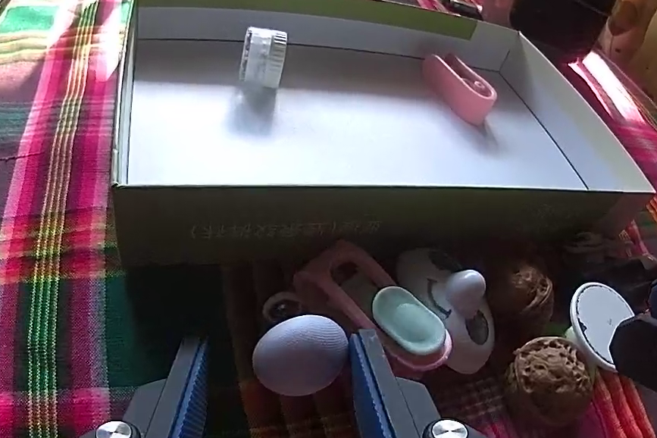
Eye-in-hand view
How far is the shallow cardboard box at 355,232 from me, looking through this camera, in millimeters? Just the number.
145
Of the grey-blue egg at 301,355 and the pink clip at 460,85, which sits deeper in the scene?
pink clip
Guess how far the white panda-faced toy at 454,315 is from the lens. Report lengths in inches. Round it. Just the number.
5
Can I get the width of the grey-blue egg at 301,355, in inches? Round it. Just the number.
1
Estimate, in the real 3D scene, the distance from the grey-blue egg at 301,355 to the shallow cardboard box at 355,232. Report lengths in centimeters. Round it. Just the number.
5
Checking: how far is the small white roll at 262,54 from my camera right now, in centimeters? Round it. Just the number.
20
